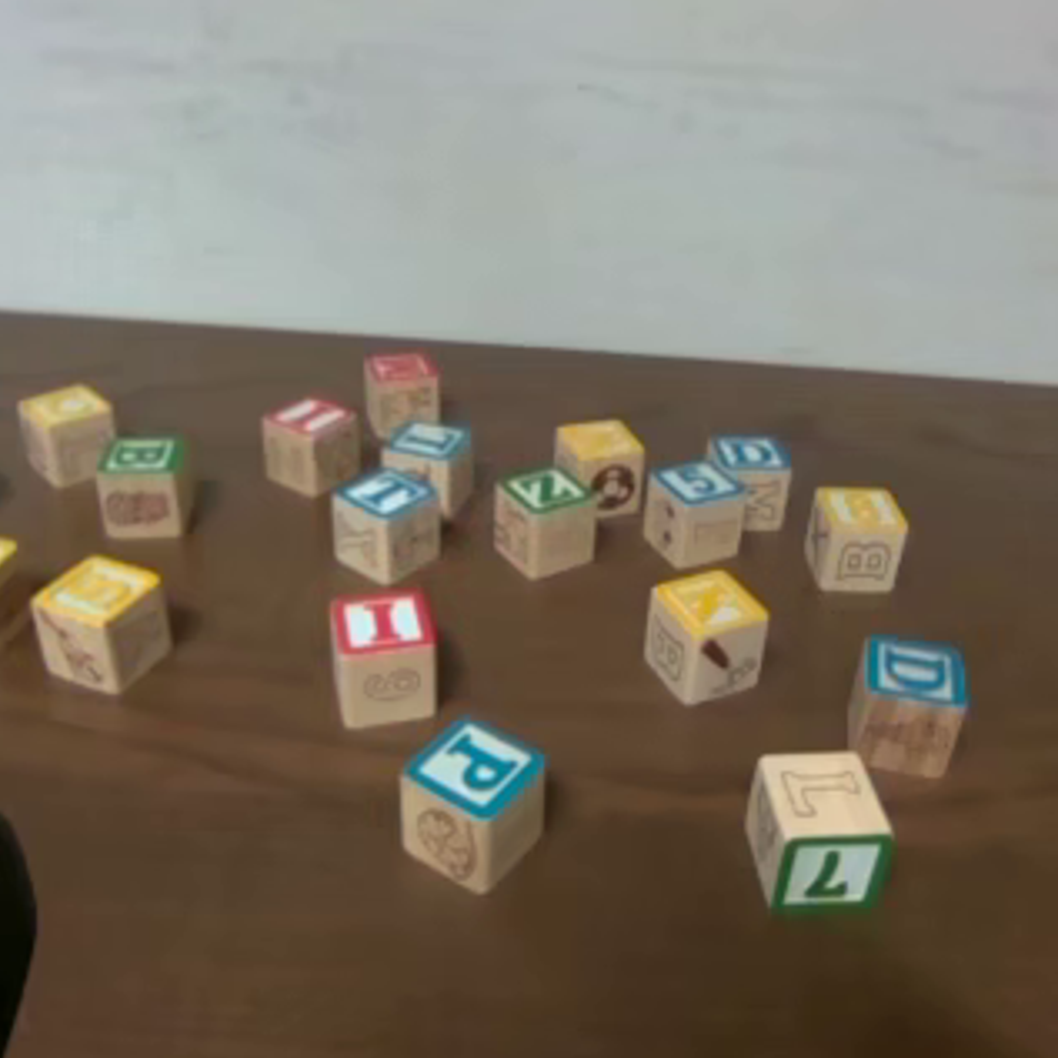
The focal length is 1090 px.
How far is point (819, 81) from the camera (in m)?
0.542
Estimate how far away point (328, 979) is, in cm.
27.2
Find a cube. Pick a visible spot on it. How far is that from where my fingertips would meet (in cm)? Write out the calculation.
Where the fingertips would meet: pixel (564, 914), depth ≈ 9.5 cm
Cube: pixel (478, 772), depth ≈ 29.3 cm
Forward = object depth − fingertip depth = 29.3 − 9.5 = 19.8 cm
Right of the fingertips ≈ -2.3 cm
Down from the fingertips ≈ 3.4 cm
Straight-line distance = √(forward² + right² + down²) = √(19.8² + (-2.3)² + 3.4²) = 20.2 cm
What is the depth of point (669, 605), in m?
0.364
